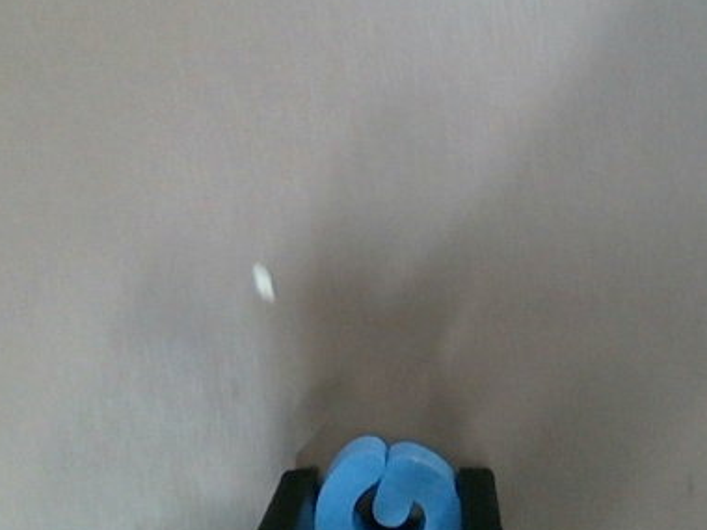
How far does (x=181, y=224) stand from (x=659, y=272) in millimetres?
101

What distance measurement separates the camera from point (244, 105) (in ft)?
0.49

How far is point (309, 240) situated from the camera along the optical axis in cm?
15.4

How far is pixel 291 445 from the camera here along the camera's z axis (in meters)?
0.16

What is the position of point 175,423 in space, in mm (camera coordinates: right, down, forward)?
(-39, 35, 167)

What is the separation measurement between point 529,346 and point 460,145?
0.04 metres

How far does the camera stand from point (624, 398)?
14.8 cm

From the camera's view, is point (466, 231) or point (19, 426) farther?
point (19, 426)

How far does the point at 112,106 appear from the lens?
0.16 metres

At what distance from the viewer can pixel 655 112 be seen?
0.449 ft

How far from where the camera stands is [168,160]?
0.16m

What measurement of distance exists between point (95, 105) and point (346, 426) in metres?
0.09

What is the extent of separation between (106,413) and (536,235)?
0.10 meters

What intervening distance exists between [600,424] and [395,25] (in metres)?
0.09

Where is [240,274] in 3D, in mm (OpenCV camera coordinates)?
(-24, 2, 158)

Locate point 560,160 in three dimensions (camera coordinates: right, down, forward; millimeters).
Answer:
(42, -21, 142)

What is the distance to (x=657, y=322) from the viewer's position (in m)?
0.14

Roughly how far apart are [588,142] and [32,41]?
117 mm

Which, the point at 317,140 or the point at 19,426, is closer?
the point at 317,140

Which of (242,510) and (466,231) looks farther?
(242,510)

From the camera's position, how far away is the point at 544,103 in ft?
0.46
